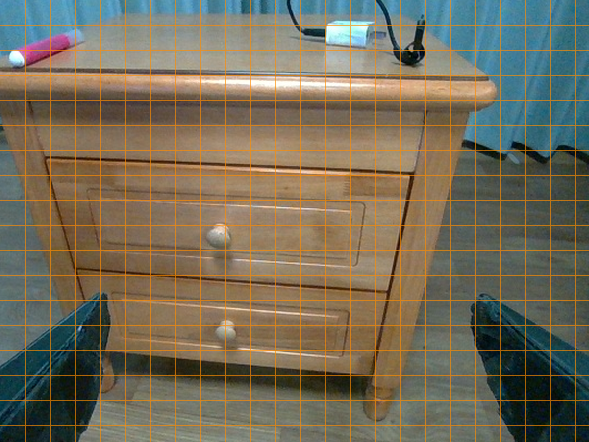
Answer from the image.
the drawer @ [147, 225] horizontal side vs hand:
Left.
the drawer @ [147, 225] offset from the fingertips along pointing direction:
35 cm.
